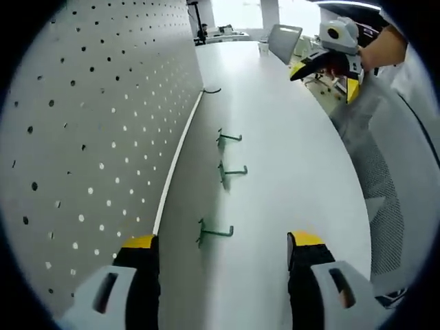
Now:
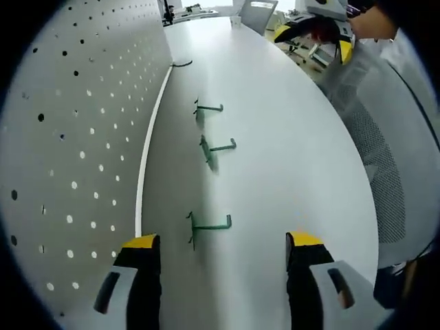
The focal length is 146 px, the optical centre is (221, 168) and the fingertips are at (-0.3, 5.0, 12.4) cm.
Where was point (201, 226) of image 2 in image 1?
[209, 230]
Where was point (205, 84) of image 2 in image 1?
[230, 114]
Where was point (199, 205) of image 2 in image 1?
[210, 215]
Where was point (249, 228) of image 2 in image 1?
[251, 238]
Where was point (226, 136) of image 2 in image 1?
[241, 163]
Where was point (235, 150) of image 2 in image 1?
[246, 175]
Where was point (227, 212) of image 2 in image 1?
[231, 224]
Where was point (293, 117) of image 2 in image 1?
[301, 151]
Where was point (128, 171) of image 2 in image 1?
[146, 187]
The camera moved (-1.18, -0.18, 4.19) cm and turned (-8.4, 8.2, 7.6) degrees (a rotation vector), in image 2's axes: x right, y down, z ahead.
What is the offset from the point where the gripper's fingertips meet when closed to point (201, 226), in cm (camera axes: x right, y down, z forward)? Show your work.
Match in image 1: (209, 230)
Lens distortion: too large to triangulate
Depth ≈ 14.8 cm
Right of the camera ≈ -2.2 cm
Down from the camera ≈ 6.3 cm
Offset = (right, down, depth) - fingertips = (-2.2, 6.3, 14.8) - (-0.3, 5.0, 12.4) = (-1.9, 1.3, 2.4) cm
Between the fingers? no
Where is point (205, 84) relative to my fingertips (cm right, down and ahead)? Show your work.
Match in image 1: (230, 114)
Lens distortion: too large to triangulate
Depth ≈ 25.4 cm
Right of the camera ≈ -3.2 cm
Down from the camera ≈ -16.5 cm
Offset = (right, down, depth) - fingertips = (-3.2, -16.5, 25.4) - (-0.3, 5.0, 12.4) = (-2.9, -21.5, 13.0) cm
Between the fingers? no
